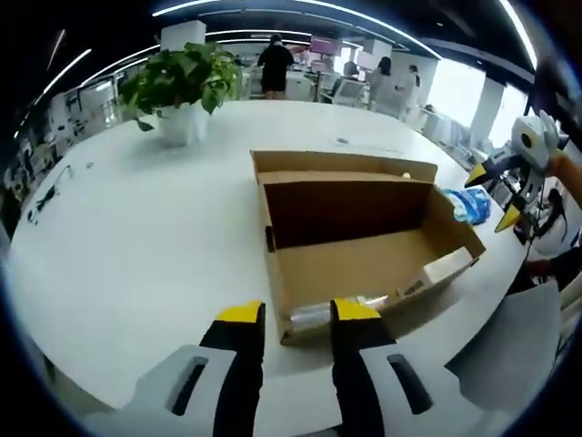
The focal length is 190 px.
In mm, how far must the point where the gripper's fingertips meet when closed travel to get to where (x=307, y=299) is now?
94

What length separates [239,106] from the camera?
0.765 meters

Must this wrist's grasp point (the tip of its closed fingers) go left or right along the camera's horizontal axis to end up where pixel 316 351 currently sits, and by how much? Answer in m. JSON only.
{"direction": "right", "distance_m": 0.022}

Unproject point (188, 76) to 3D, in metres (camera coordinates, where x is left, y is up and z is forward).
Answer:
(0.250, 0.319, 0.297)

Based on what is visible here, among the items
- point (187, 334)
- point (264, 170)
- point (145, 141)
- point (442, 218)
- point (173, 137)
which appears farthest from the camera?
point (145, 141)

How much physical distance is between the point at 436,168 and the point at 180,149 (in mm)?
601

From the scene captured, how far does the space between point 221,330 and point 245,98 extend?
332.1 cm

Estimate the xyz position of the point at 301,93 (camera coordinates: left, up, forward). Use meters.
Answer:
(-0.054, 1.957, 2.599)

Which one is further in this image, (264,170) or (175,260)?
(264,170)

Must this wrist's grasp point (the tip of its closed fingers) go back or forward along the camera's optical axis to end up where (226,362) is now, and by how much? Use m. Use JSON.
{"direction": "back", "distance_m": 0.072}

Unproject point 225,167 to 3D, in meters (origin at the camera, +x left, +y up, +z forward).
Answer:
(0.154, 0.104, 0.381)

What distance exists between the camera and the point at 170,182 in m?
0.330

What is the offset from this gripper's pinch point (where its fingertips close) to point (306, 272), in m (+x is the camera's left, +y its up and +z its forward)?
(-0.014, -0.019, 0.107)

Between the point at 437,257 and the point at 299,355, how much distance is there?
0.275m

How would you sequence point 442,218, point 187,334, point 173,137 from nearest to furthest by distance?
point 187,334
point 442,218
point 173,137

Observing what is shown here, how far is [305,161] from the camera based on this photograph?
36.2 cm

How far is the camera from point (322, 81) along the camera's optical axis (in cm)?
282.6

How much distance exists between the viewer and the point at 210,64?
0.329 m

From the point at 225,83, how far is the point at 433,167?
544mm

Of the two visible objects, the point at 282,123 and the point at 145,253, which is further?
the point at 282,123

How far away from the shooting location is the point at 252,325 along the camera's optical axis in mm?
81

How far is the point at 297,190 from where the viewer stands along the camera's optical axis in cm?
22.1

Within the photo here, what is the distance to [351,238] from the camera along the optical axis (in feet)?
0.920

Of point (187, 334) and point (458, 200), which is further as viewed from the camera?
point (458, 200)

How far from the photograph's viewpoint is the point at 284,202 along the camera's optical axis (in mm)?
225

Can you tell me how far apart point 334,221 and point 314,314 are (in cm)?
13.6

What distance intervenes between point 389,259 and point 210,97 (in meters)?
0.472
